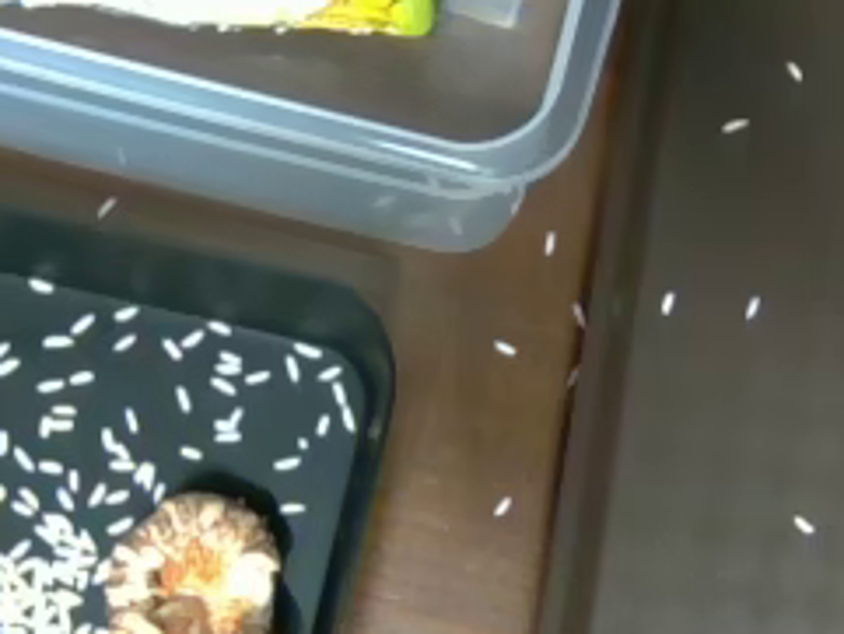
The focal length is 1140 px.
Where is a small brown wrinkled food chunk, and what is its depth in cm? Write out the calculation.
Position in the image: (194, 562)
Opposite edges: (113, 628), (267, 628)
Span in pixels = 267 − 113 = 154 px
Physical span ≈ 3.6 cm
Depth = focal length × physical span / span in pixels = 1140 × 3.6 / 154 = 26.6 cm
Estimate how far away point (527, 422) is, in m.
0.314
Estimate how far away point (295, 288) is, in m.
0.308
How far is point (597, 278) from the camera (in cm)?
31.9
